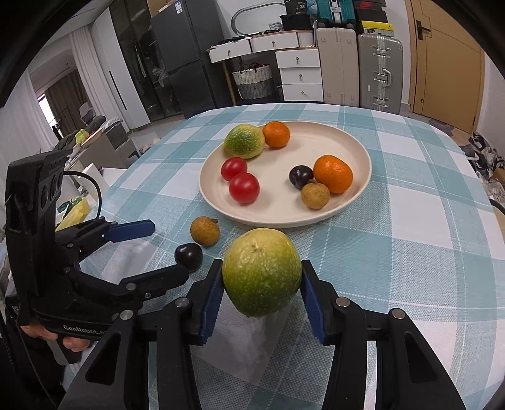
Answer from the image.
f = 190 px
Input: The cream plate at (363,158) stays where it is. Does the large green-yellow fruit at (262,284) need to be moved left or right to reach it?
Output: right
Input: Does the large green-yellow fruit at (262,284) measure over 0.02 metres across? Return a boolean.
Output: True
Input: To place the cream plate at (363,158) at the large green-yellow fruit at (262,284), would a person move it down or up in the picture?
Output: down
